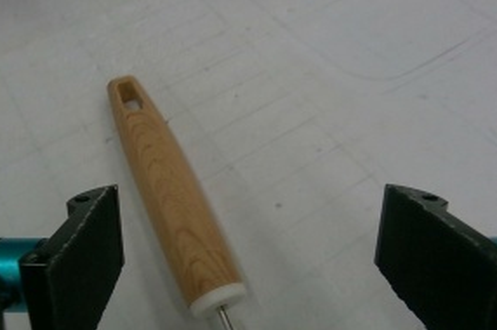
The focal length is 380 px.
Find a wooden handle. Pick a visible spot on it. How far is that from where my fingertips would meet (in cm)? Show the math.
Where the fingertips would meet: pixel (239, 216), depth: about 11.2 cm
Wooden handle: pixel (183, 221), depth: about 13.3 cm
Ahead = object depth - fingertip depth = 13.3 - 11.2 = 2.1 cm
Right of the fingertips: about -1.8 cm
Down from the fingertips: about 0.3 cm
Total distance = sqrt(ahead^2 + right^2 + down^2) = sqrt(2.1^2 + (-1.8)^2 + 0.3^2) = 2.8 cm
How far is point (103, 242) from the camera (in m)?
0.09
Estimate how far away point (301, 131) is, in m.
0.18
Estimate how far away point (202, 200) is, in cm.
14.3
